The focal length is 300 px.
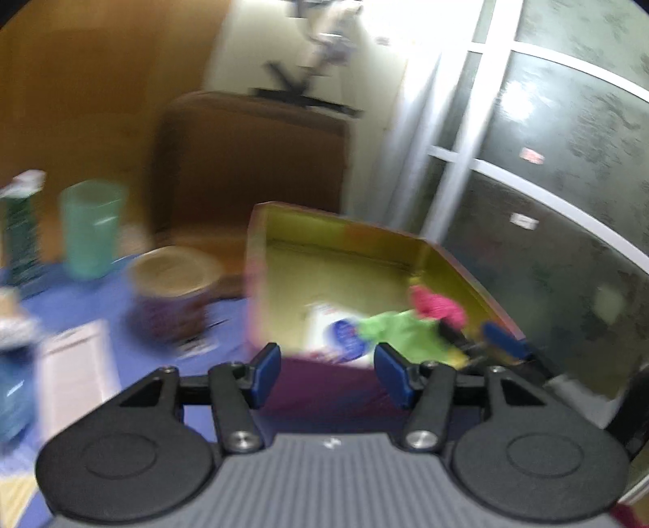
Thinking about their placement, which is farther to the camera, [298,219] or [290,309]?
[298,219]

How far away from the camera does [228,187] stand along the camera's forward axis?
0.424m

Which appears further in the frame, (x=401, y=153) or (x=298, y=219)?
(x=401, y=153)

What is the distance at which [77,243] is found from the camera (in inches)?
9.79

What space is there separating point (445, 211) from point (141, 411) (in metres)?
0.577

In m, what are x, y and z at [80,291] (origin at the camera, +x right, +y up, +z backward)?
(-0.278, -0.015, -0.247)

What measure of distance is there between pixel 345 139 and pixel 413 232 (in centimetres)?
26.2

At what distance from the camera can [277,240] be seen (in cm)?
47.5

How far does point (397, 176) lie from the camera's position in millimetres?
650

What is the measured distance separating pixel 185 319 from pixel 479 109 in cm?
57.8

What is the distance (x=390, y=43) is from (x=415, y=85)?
111mm

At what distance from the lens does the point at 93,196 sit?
0.268 metres

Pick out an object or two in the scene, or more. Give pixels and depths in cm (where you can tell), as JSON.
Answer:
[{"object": "tin", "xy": [259, 260]}, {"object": "round can", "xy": [175, 293], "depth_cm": 22.6}, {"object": "teal cup", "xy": [93, 227], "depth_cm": 24.7}, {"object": "white packet", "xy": [77, 365]}, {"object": "green cloth", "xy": [401, 334], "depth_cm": 28.6}]

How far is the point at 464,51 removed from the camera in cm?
47.5

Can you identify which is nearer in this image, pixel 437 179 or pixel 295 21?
pixel 295 21

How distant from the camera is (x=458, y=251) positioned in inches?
21.45

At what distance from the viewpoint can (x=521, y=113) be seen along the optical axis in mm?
404

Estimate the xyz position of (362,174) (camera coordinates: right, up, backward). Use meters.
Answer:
(0.069, 0.229, -0.642)
